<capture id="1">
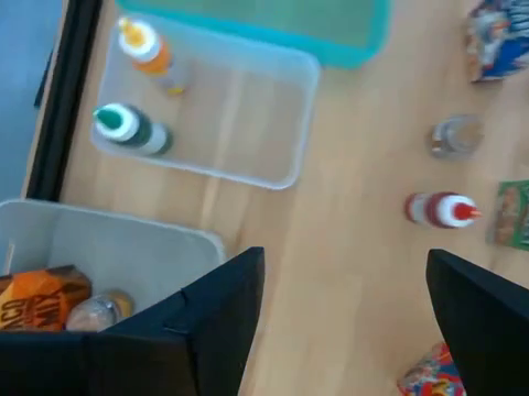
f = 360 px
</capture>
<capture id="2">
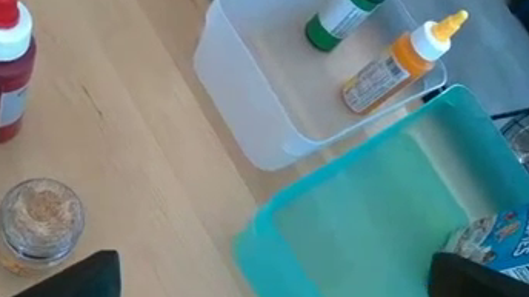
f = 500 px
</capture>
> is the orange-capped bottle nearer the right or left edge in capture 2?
Right
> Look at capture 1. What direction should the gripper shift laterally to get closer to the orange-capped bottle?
Left
